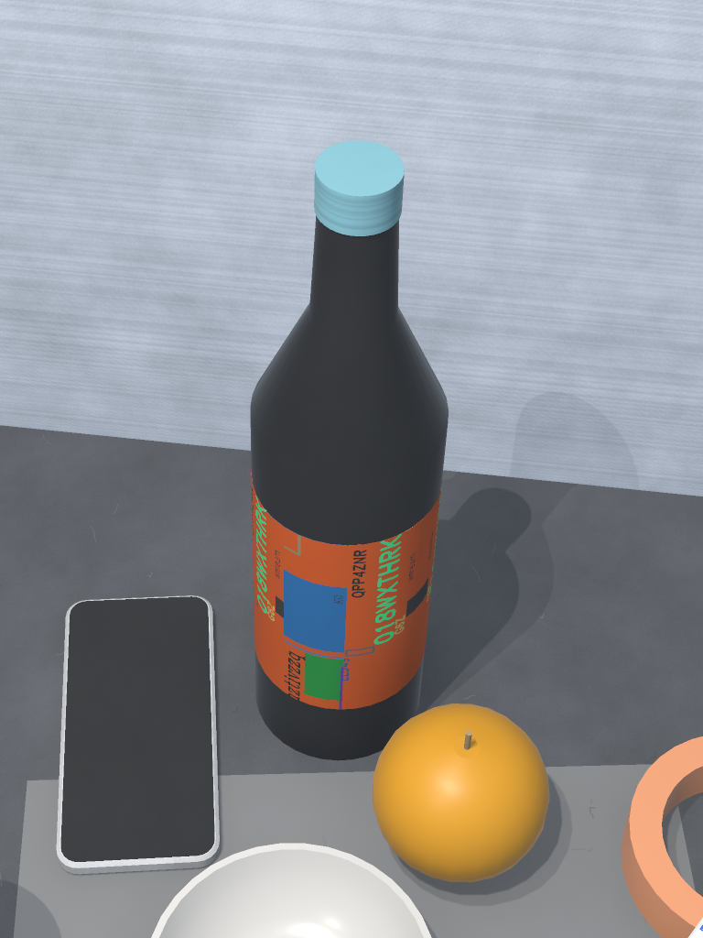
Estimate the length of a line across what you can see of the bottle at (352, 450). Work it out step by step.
True size ≈ 7.4 cm
Opposite edges: (251, 450), (444, 450)
Apparent size = 444 − 251 = 193 px
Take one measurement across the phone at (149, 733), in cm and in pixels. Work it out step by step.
True size ≈ 6.8 cm
Opposite edges: (60, 736), (215, 732)
Apparent size = √((215 − 60)² + (736 − 732)²) = 155 px
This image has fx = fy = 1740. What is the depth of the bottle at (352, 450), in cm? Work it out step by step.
Distance = focal length × true size / apparent size = 1740 × 7.4 / 193 = 66.7 cm
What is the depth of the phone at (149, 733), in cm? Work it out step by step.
Distance = focal length × true size / apparent size = 1740 × 6.8 / 155 = 76.3 cm
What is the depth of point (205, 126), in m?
0.841
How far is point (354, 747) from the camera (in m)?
0.773
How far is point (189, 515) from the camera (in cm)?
87.4
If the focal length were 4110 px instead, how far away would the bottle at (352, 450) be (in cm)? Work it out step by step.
Distance = focal length × true size / apparent size = 4110 × 7.4 / 193 = 157.6 cm
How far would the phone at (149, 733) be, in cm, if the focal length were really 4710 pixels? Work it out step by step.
Distance = focal length × true size / apparent size = 4710 × 6.8 / 155 = 206.6 cm
